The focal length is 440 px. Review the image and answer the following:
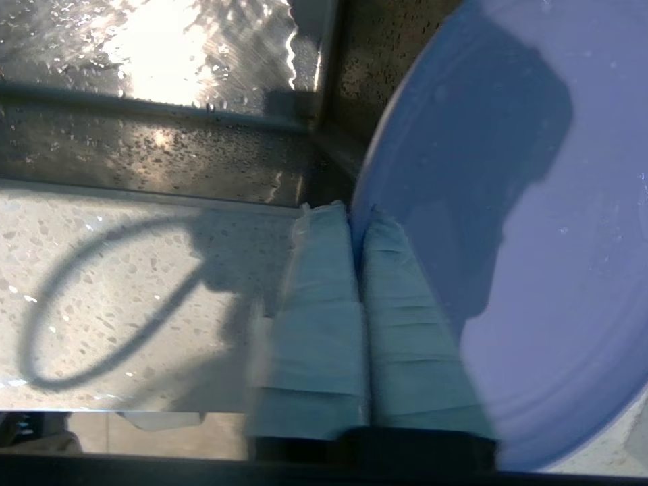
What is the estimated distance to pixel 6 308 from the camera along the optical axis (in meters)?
0.165

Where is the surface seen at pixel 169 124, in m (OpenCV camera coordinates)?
(-0.124, -0.095, 0.342)

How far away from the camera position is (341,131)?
0.356 metres

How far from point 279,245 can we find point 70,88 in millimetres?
254

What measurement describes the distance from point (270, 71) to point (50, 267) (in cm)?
24.7

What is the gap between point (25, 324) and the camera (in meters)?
0.169

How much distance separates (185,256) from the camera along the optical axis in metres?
0.174

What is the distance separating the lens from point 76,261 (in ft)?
0.542

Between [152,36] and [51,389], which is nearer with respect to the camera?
[51,389]

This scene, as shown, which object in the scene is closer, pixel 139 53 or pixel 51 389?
pixel 51 389

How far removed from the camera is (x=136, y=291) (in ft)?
0.570

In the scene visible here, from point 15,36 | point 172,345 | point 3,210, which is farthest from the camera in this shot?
point 15,36

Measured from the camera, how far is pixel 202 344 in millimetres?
187

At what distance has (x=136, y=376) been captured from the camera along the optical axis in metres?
0.185

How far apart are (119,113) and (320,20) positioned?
0.177 metres

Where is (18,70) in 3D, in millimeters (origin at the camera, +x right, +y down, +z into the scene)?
(-229, -129, 313)

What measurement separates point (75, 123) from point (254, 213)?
0.231 metres

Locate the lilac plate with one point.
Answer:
[584, 202]
